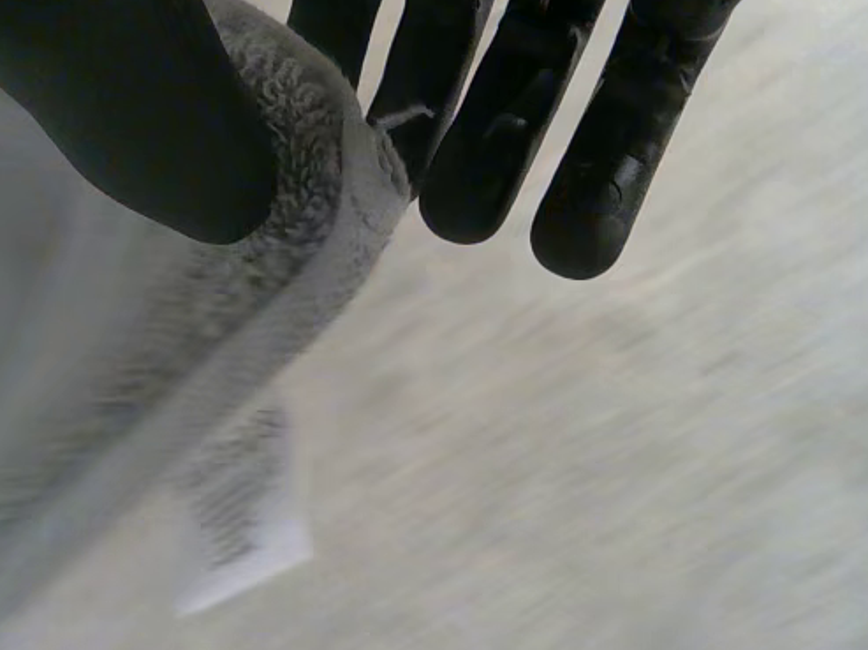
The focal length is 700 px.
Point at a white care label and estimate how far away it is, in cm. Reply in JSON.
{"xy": [238, 485], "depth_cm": 53.5}
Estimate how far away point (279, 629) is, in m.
0.497
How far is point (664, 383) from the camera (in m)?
0.540
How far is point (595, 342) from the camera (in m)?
0.555
